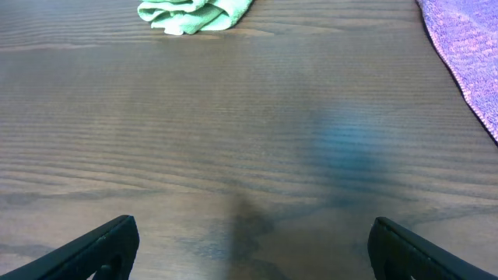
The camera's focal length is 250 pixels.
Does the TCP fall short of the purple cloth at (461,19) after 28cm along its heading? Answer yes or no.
No.

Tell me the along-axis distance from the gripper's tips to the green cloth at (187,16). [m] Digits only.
0.245

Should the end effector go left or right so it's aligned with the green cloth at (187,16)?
left

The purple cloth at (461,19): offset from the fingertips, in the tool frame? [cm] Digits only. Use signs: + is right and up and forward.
[20.8, 7.1, 20.4]

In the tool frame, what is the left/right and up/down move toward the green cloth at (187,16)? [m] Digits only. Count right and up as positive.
[-0.071, 0.073]

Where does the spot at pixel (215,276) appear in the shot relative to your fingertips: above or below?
Below.

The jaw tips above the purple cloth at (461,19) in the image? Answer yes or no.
No.

